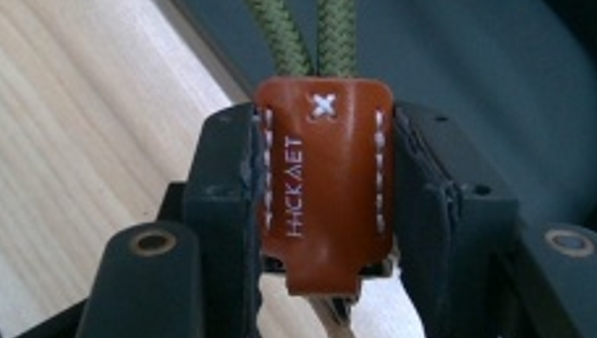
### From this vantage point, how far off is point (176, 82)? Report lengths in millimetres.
265 mm

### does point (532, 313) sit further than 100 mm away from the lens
no

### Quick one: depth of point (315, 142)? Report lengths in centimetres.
9.9 cm

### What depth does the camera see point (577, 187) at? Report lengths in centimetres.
26.8 cm

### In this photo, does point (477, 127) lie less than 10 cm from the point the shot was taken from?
no

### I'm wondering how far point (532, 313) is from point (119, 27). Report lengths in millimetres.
245 mm

